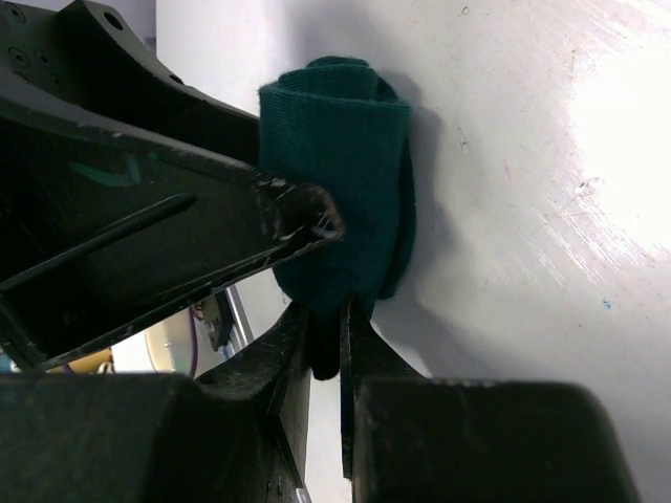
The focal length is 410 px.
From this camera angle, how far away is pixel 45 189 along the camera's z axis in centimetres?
9.9

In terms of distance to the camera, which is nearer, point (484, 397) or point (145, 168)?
point (484, 397)

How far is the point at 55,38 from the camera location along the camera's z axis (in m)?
0.145

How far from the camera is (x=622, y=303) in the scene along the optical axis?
0.079 metres

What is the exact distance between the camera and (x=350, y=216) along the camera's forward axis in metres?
0.119

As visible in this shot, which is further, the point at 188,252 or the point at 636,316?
the point at 188,252

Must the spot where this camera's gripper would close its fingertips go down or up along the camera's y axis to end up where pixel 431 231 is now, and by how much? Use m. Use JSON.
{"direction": "up", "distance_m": 0.024}

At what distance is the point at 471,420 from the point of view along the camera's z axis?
3.1cm

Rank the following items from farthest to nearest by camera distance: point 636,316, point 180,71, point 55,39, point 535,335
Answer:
point 180,71 > point 55,39 > point 535,335 > point 636,316

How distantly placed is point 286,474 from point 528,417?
50 millimetres

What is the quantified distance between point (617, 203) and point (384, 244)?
0.208ft

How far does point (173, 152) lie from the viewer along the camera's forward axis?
0.093 meters

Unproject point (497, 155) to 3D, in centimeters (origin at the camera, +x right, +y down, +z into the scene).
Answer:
(3.7, -2.3, 9.9)

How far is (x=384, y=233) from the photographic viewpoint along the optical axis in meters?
0.125

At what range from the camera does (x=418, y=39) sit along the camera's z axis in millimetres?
114

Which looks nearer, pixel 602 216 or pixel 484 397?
pixel 484 397

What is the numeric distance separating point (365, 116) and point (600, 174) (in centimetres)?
5.7

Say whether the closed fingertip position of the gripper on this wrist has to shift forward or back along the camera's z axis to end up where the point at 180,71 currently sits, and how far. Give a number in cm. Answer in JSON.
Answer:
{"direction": "forward", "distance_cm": 22.4}

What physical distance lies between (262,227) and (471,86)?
0.204 ft

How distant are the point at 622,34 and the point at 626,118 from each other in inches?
0.58

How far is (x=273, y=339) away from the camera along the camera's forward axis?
96 millimetres

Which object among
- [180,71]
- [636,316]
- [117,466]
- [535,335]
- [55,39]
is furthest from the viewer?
[180,71]

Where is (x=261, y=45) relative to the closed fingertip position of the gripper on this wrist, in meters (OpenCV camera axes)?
(-0.036, -0.122, 0.058)

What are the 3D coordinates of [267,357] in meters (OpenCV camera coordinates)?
(-0.016, 0.022, 0.085)

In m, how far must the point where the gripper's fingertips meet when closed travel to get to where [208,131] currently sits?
0.077

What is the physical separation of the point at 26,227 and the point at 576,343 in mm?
133

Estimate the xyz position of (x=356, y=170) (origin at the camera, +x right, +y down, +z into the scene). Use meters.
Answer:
(0.004, -0.022, 0.114)
